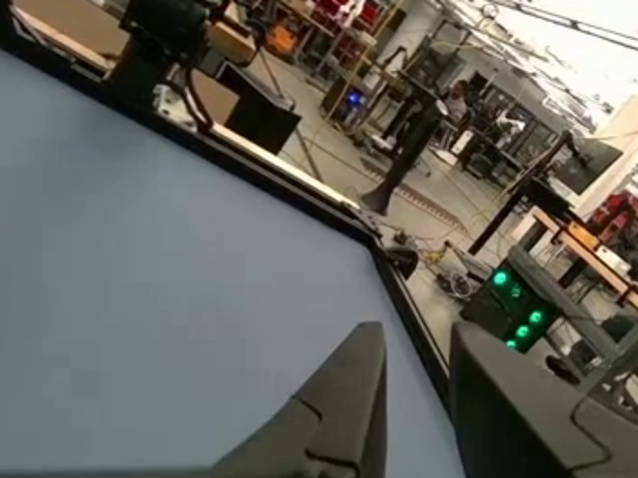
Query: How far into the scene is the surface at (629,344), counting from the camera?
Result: ~307.7 cm
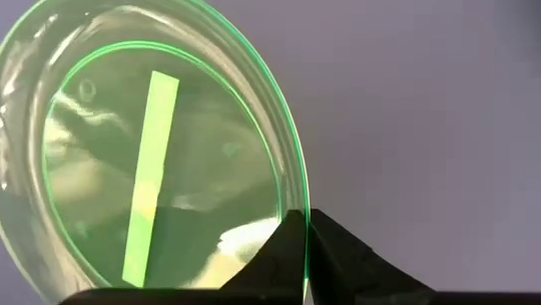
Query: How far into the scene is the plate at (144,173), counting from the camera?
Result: ~14.0 cm
